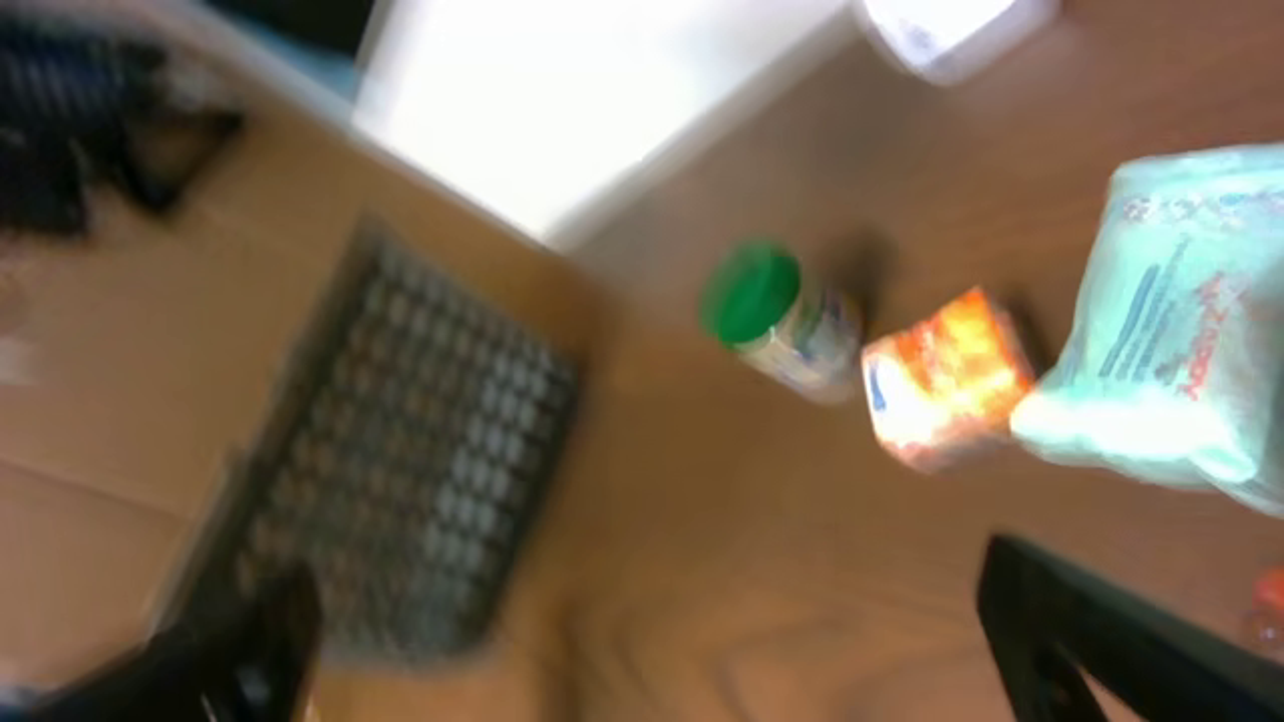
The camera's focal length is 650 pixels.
- Camera-to-orange snack wrapper range?
- 295 mm, roughly.
- How wide does the orange snack wrapper measure?
- Maybe 72 mm.
